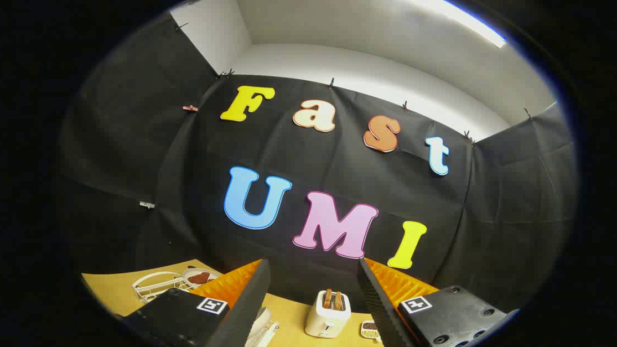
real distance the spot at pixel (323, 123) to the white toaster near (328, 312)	1012 millimetres
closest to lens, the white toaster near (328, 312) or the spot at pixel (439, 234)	The white toaster near (328, 312)
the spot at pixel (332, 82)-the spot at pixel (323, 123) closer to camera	The spot at pixel (323, 123)
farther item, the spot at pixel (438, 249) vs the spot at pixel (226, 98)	The spot at pixel (226, 98)
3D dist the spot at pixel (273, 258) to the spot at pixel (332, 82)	1303 millimetres
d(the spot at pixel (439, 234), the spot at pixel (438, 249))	106 millimetres
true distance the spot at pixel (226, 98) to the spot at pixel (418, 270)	1703 millimetres
